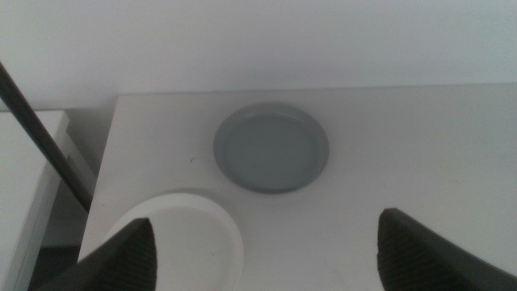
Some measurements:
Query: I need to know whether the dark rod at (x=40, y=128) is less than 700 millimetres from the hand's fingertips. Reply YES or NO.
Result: YES
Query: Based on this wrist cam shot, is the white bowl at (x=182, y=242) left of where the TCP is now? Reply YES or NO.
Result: YES
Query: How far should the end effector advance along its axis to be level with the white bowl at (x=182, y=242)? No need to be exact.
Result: That'd be 32 centimetres.
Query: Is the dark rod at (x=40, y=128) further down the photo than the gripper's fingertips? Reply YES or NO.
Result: NO.
